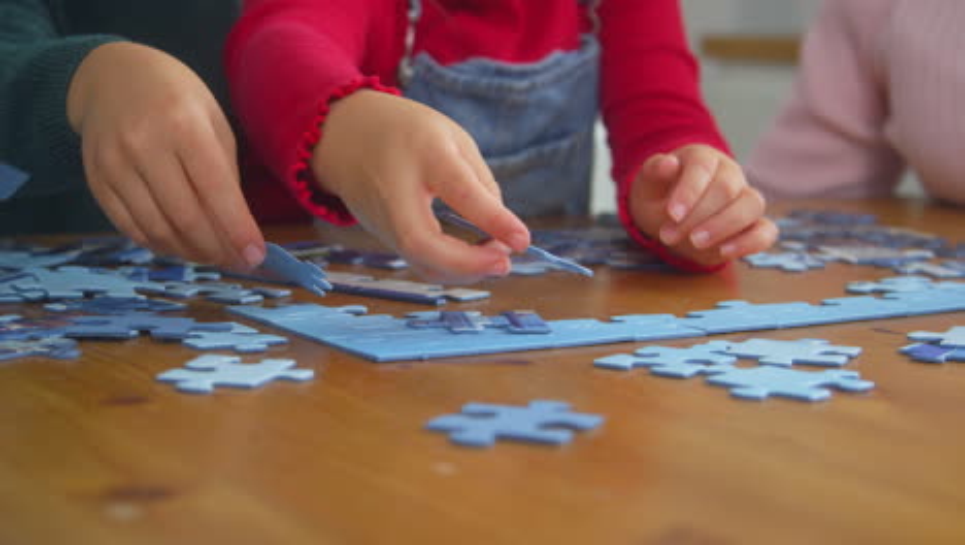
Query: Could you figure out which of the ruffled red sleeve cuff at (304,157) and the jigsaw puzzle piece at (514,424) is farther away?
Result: the ruffled red sleeve cuff
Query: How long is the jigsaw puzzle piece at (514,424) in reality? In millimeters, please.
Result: ~51 millimeters
